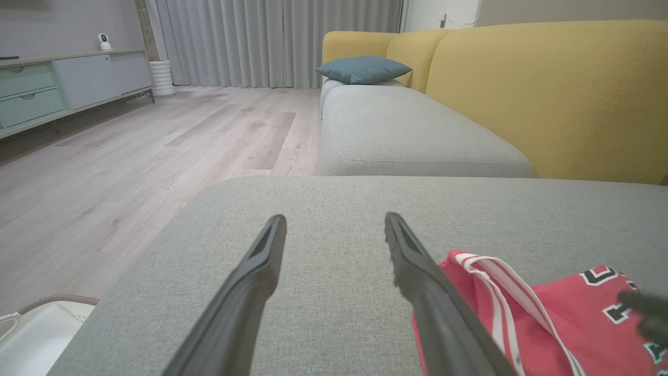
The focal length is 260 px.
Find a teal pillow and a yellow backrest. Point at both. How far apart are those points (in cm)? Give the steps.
Teal pillow: at (367, 69), depth ~ 157.1 cm
Yellow backrest: at (557, 82), depth ~ 63.6 cm
Gap across the image ~ 62.3 cm
Depth gap = 157.1 - 63.6 = 93.5 cm
Distance = sqrt(gap across the image**2 + depth gap**2) = sqrt(62.3**2 + 93.5**2) = 112.4 cm
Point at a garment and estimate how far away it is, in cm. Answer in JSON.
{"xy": [560, 325], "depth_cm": 19.0}
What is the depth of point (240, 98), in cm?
277.1
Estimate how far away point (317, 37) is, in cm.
323.6
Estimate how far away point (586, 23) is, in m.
0.607
